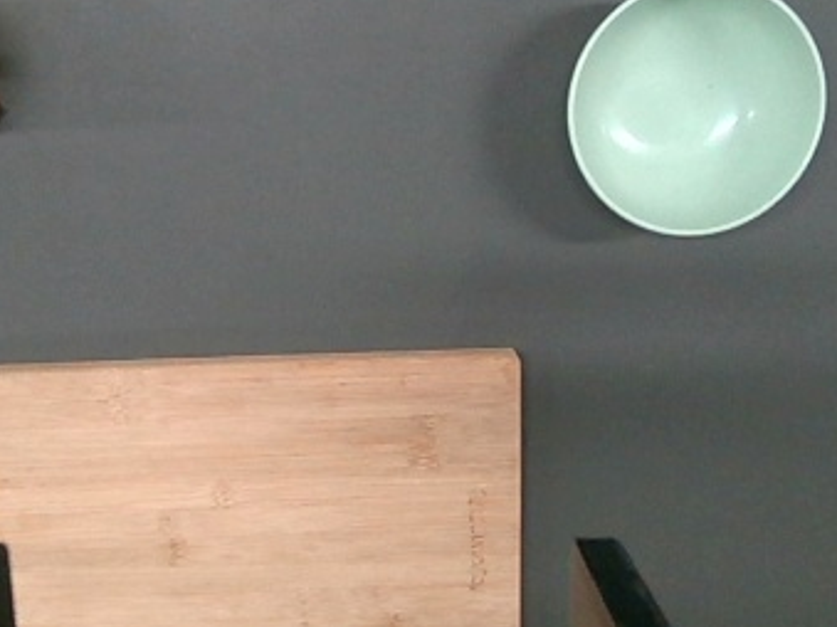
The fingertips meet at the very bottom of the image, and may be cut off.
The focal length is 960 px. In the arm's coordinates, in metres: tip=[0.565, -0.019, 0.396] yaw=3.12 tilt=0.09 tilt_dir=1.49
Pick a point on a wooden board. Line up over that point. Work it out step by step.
Wooden board: at (245, 536)
Going straight down, the gripper lands at: (341, 227)
Gap right in the image ≈ -0.062 m
Gap up in the image ≈ -0.189 m
Image right, in the arm's axes = (cos(yaw), sin(yaw)) = (cos(3.12), sin(3.12)) = (-1.000, 0.022)
Image up, in the arm's axes = (-sin(yaw), cos(yaw)) = (-0.022, -1.000)
Move = gap right · image right + gap up · image up = -0.062 · (-1.000, 0.022) + (-0.189) · (-0.022, -1.000) = (0.066, 0.188) m
Goal = tip + move = (0.565, -0.019) + (0.066, 0.188) = (0.631, 0.169) m
Distance to move = √(0.066² + 0.188²) = 0.199 m
Already lined up (within 0.02 m)? 0.199 ≥ 0.02, so no
